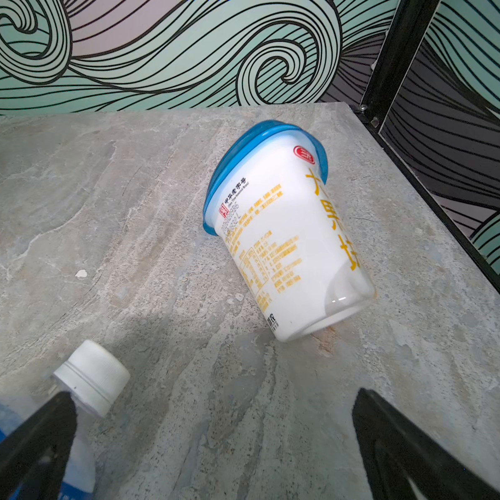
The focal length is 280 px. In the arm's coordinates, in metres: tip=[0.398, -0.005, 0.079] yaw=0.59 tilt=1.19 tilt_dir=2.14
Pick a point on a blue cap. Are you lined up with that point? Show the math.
Blue cap: pixel (269, 127)
Spot straight below the gripper: (205, 446)
Gap right in the picture ≈ 0.036 m
Gap up in the picture ≈ 0.136 m
Picture right, in the arm's axes = (cos(yaw), sin(yaw)) = (cos(0.59), sin(0.59)) = (0.831, 0.556)
Picture up, in the arm's axes = (-sin(yaw), cos(yaw)) = (-0.556, 0.831)
Move = gap right · picture right + gap up · picture up = 0.036 · (0.831, 0.556) + 0.136 · (-0.556, 0.831) = (-0.046, 0.133) m
Target = tip + move = (0.398, -0.005) + (-0.046, 0.133) = (0.352, 0.128) m
Length of the move = √((-0.046)² + 0.133²) = 0.141 m
Lined up (within 0.02 m)? 0.141 ≥ 0.02, so no
